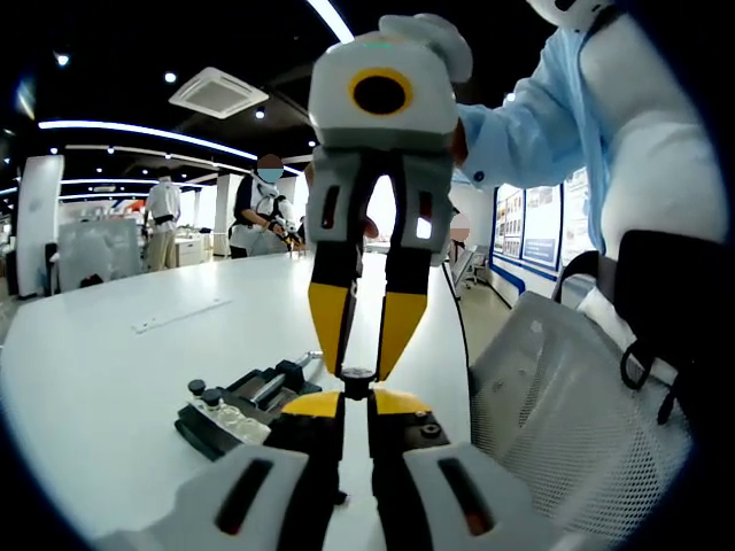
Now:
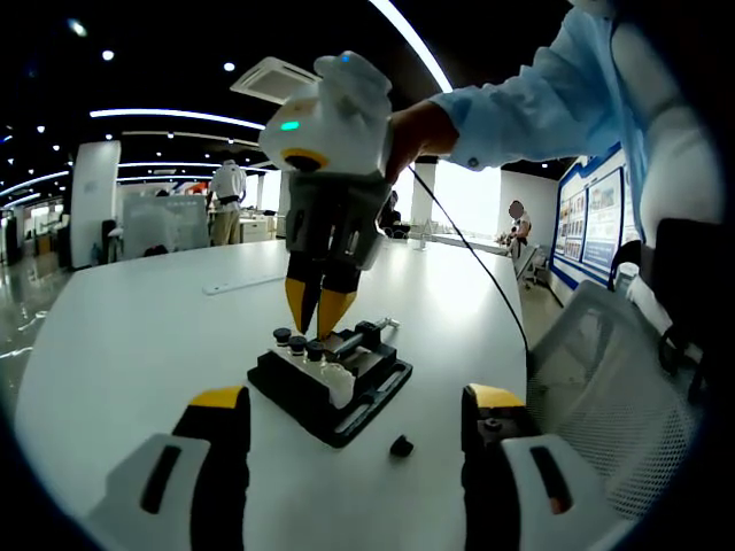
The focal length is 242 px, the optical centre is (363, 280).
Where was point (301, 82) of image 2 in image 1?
[239, 93]
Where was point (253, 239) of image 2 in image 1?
[189, 260]
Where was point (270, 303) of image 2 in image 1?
[196, 339]
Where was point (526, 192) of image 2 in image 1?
[462, 196]
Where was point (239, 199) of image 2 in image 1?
[174, 218]
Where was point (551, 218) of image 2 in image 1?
[488, 219]
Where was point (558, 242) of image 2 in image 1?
[497, 241]
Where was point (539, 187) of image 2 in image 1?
[475, 190]
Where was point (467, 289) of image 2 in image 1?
hidden
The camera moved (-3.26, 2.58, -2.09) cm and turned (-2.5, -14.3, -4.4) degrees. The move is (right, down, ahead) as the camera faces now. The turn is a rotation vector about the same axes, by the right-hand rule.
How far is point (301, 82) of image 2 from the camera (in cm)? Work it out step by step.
Same point in image 1: (239, 93)
Lens distortion: too large to triangulate
Depth by eye ≈ 185.3 cm
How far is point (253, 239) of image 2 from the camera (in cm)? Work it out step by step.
Same point in image 1: (189, 260)
Lens distortion: too large to triangulate
Depth by eye ≈ 333.0 cm
